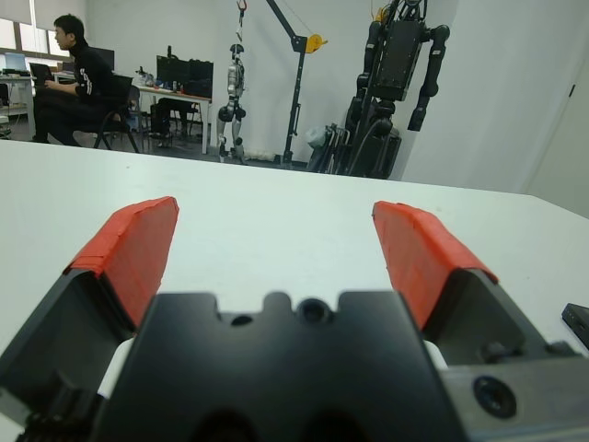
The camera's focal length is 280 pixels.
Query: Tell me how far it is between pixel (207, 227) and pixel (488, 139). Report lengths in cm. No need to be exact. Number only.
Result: 348
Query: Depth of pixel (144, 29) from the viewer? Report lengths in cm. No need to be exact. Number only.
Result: 338
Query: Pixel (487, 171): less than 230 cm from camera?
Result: No.
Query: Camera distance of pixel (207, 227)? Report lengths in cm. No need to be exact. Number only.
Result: 33
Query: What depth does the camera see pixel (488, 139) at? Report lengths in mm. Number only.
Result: 2818
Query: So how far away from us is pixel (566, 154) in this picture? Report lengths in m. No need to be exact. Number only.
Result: 2.69
